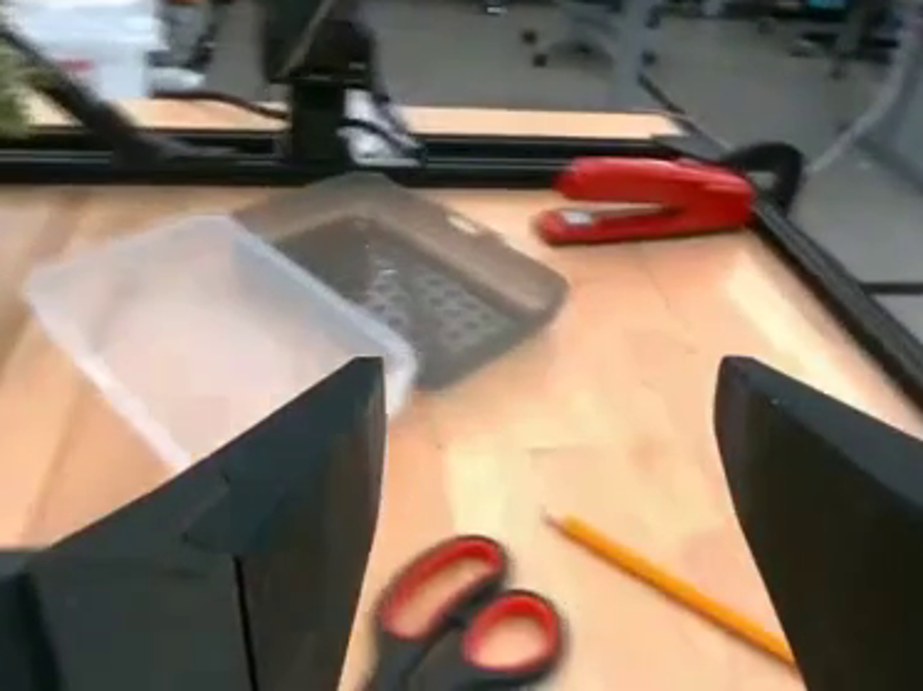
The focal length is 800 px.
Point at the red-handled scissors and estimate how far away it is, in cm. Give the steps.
Pixel: (486, 612)
Edge pixels: (377, 612), (558, 612)
Apparent size = 558 - 377 = 181 px
Real size ~ 7.7 cm
Distance = focal length * real size / apparent size = 800 * 7.7 / 181 = 34.0 cm
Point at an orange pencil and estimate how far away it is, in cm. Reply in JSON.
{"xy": [629, 563], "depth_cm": 36.9}
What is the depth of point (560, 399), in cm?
46.9
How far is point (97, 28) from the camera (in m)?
1.986
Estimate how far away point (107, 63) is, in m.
2.035
